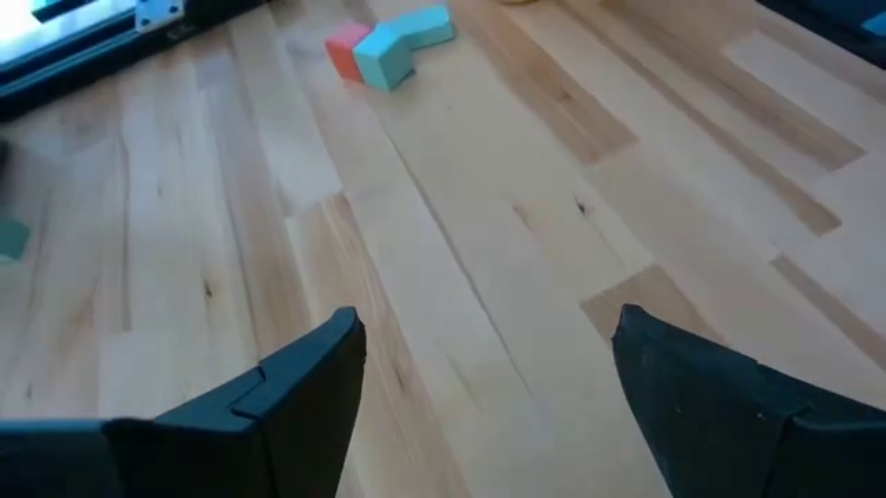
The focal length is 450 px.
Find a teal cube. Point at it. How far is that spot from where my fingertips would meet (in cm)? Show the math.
Where the fingertips would meet: at (488, 331), depth ~ 11.0 cm
Teal cube: at (382, 56), depth ~ 32.7 cm
Ahead = object depth - fingertip depth = 32.7 - 11.0 = 21.7 cm
Right of the fingertips ~ -5.7 cm
Down from the fingertips ~ -16.3 cm
Straight-line distance = sqrt(ahead**2 + right**2 + down**2) = sqrt(21.7**2 + (-5.7)**2 + (-16.3)**2) = 27.7 cm
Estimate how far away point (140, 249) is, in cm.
31.4
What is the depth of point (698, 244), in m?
0.230
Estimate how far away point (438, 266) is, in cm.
25.6
